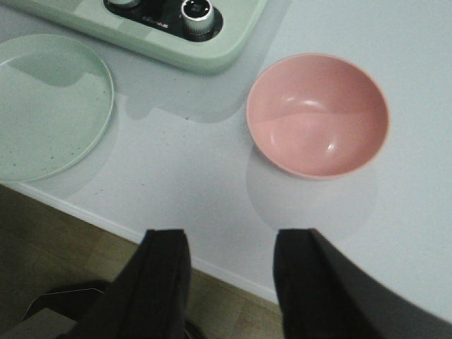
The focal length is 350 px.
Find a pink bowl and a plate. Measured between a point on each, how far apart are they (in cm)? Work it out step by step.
Pink bowl: pixel (318, 113), depth ≈ 37.2 cm
Plate: pixel (57, 92), depth ≈ 40.4 cm
Gap in the image plane ≈ 29.4 cm
Depth gap = 40.4 − 37.2 = 3.2 cm
Distance = √(gap in the image plane² + depth gap²) = √(29.4² + 3.2²) = 29.6 cm
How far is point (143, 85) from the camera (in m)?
0.41
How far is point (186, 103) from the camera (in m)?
0.40
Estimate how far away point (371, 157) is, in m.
0.32
